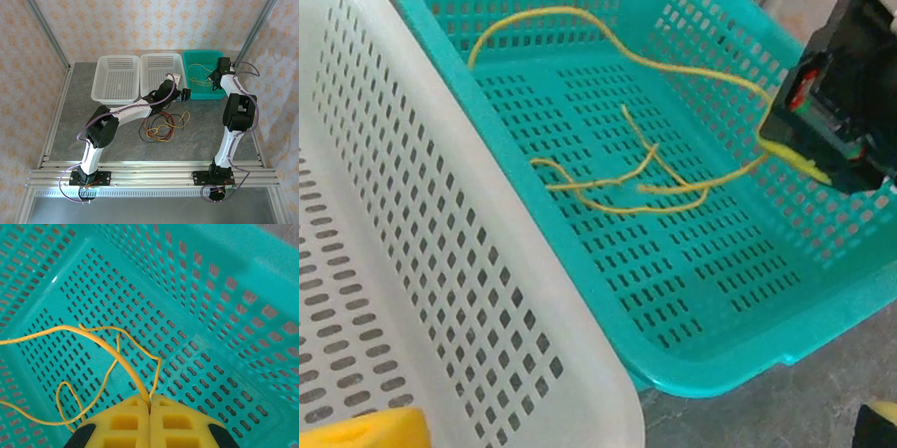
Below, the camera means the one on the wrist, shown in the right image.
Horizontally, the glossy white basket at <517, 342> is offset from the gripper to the left.
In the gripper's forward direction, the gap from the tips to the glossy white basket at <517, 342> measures 9.7cm.
